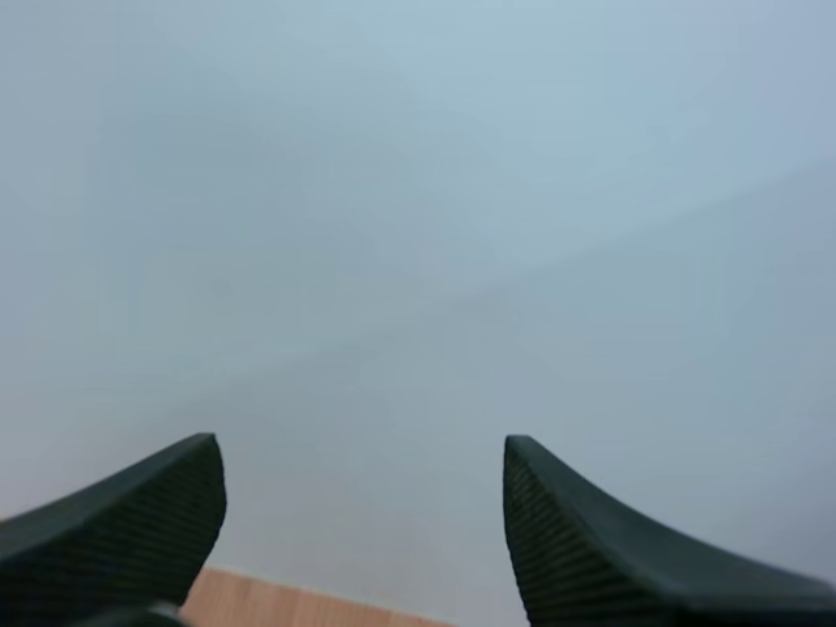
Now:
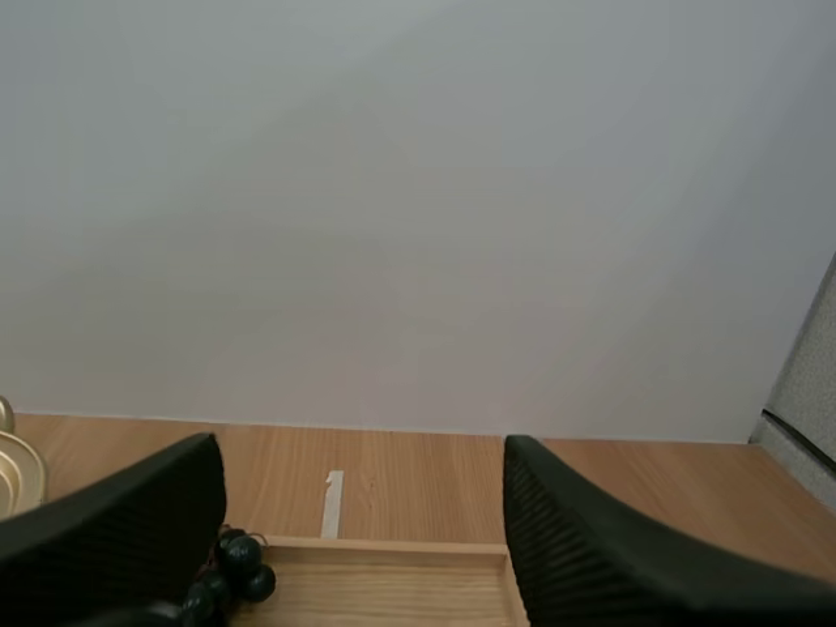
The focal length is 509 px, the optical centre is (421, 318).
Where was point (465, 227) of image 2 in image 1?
hidden
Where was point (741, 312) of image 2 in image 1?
out of view
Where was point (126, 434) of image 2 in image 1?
hidden
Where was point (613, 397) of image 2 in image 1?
out of view
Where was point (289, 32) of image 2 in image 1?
[388, 265]
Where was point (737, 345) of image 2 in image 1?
out of view
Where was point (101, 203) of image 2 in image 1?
[163, 382]
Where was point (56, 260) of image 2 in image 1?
[113, 421]
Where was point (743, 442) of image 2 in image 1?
out of view
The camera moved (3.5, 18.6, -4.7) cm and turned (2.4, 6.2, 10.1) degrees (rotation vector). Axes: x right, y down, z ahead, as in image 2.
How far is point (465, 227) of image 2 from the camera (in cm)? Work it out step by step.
Same point in image 1: hidden, so can't triangulate
Depth by eye ≈ 41.5 cm
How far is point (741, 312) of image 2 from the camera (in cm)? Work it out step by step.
Same point in image 1: out of view, so can't triangulate
Depth by eye ≈ 46.5 cm
